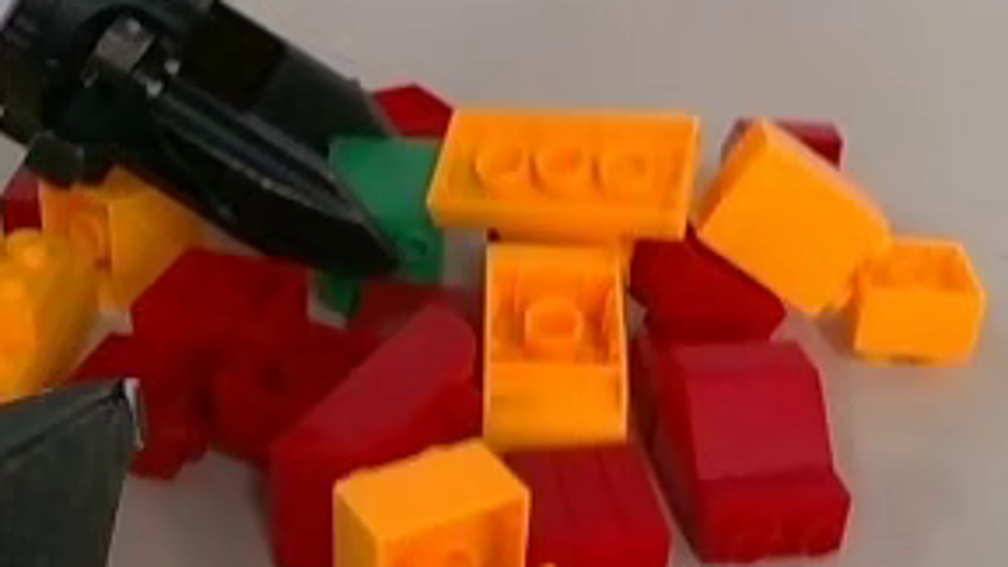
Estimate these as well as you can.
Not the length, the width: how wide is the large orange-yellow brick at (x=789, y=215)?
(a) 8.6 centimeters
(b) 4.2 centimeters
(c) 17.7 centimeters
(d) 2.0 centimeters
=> b
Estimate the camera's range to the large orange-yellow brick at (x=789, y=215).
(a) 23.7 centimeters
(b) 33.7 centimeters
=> b
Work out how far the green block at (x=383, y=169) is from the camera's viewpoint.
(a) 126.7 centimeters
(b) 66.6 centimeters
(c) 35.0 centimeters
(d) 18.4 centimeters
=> c
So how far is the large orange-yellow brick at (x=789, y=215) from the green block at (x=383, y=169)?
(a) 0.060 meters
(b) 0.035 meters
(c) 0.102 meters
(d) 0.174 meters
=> c
